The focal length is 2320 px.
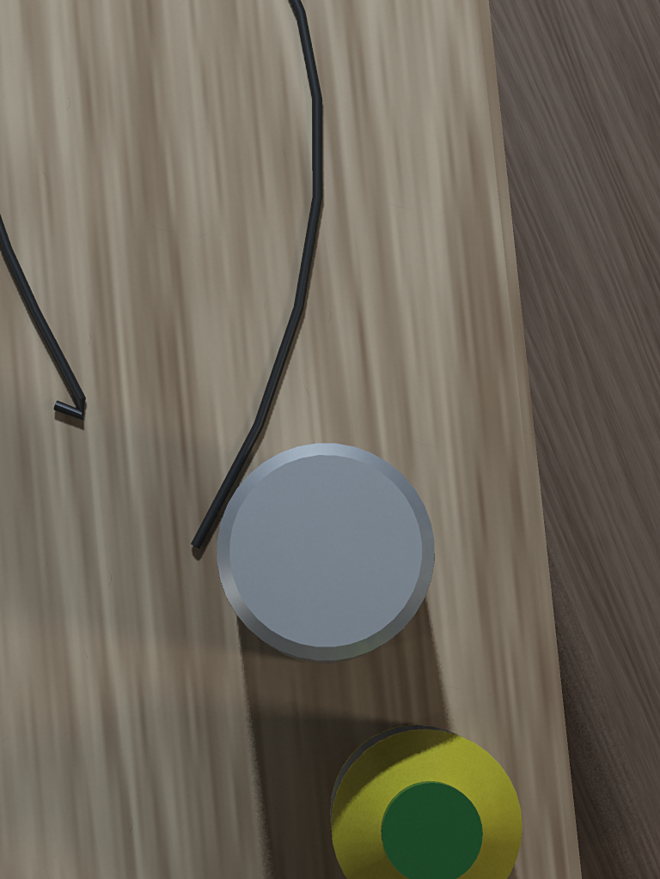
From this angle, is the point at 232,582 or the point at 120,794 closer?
the point at 232,582

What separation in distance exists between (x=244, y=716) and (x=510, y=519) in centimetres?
11.6

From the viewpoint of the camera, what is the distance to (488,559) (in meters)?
0.821

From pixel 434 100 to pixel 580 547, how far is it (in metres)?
0.643

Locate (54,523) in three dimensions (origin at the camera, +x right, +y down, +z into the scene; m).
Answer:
(-0.097, 0.030, 0.821)

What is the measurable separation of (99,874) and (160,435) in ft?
0.509

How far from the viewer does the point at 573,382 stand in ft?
4.762

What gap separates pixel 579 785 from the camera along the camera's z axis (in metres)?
1.426

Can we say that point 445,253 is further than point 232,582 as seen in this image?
Yes

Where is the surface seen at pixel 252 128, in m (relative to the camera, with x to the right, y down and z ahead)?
(-0.028, -0.112, 0.836)

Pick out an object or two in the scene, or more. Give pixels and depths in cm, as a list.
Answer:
- bottle (424, 809): 69.1 cm

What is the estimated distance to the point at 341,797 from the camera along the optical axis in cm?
72.5

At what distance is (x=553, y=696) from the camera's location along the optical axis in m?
0.816

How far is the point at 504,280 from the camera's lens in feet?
2.726

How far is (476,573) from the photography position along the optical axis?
82.0cm

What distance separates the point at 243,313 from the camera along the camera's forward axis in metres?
0.829

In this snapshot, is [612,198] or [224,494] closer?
[224,494]

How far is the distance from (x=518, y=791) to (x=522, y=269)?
0.688m
